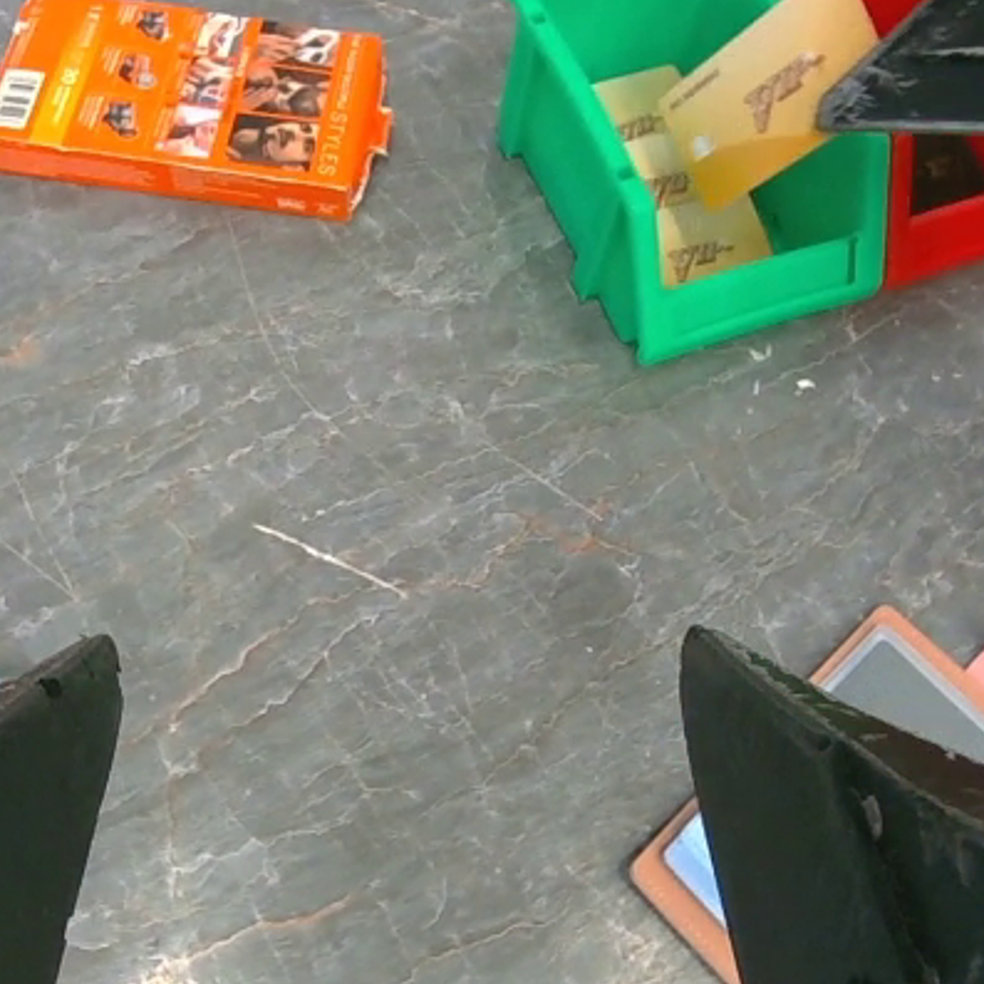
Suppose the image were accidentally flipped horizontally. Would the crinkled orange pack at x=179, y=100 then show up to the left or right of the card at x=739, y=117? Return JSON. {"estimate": "right"}
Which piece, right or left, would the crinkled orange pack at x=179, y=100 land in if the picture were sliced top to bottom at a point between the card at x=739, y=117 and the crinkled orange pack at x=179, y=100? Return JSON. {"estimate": "left"}
